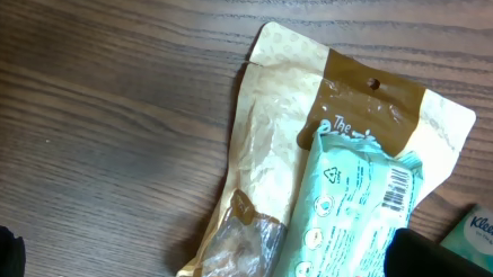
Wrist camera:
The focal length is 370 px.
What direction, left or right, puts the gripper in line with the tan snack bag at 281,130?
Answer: It's right for the tan snack bag at 281,130.
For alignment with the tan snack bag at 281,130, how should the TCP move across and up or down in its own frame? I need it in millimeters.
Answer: Move the gripper 52 mm to the right and 27 mm down.
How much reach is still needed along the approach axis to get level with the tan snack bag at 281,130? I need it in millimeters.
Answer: I'd say 117 mm.
